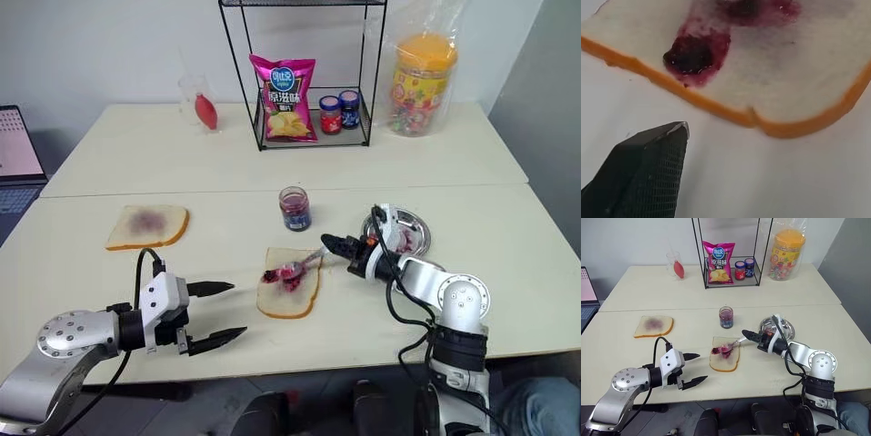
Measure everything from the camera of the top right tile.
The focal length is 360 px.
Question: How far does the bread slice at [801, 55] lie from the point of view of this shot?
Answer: About 167 mm.

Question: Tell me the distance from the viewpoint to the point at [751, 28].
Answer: About 179 mm.

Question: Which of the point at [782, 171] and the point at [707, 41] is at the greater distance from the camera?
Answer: The point at [707, 41].

